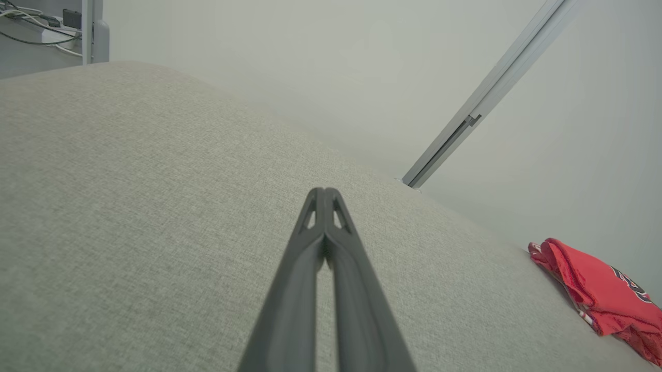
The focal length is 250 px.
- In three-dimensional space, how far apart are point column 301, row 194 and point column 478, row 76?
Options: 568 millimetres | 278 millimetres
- 568 millimetres
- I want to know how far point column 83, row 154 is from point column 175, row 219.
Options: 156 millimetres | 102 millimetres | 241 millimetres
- 102 millimetres
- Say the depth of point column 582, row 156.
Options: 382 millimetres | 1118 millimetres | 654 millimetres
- 654 millimetres
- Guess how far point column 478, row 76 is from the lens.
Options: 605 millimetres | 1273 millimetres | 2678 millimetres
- 605 millimetres
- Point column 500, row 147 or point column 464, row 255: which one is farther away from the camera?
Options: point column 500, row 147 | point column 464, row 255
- point column 500, row 147
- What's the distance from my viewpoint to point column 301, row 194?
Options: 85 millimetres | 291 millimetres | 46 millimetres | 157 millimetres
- 291 millimetres
